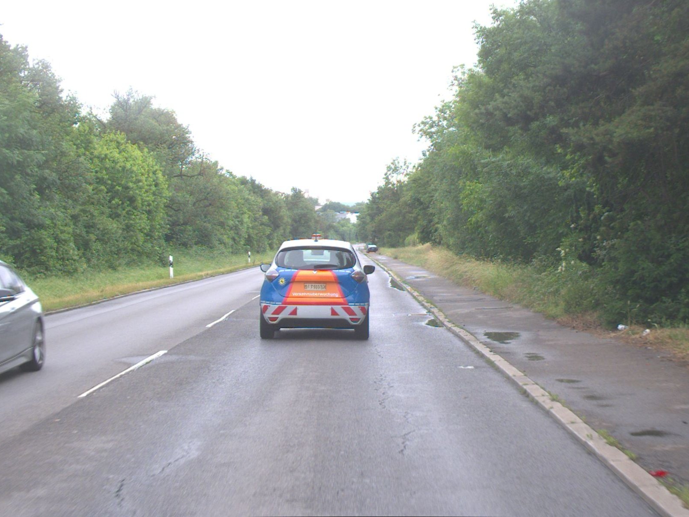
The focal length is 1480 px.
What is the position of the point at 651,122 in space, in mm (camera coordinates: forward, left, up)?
(19885, -4152, 1826)

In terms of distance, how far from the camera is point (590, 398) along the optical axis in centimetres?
1359

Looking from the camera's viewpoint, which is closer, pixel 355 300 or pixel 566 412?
pixel 566 412

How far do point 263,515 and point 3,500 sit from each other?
5.36 feet

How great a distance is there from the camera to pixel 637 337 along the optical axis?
2062cm

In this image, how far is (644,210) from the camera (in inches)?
921

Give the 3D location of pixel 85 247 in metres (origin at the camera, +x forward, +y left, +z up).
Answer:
(55.99, 9.82, 0.41)

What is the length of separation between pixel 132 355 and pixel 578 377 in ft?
23.0

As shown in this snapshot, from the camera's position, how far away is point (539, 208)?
106ft

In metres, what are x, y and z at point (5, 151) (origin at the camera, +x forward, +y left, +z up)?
(52.03, 11.91, 3.75)

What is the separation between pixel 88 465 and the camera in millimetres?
10113

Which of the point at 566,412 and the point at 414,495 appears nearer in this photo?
the point at 414,495

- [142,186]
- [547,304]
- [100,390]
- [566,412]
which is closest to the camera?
[566,412]

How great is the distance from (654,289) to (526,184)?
1100 cm

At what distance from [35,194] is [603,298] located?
3412 cm

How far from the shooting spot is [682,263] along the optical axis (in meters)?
20.7

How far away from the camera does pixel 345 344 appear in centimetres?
2178

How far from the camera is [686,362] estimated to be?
1648cm

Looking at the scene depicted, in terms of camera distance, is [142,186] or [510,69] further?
[142,186]

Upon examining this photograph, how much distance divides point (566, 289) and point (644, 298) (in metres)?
6.49

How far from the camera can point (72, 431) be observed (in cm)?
1190

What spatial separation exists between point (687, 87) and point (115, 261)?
149 ft

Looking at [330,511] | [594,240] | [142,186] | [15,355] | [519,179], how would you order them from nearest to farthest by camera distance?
[330,511] < [15,355] < [594,240] < [519,179] < [142,186]
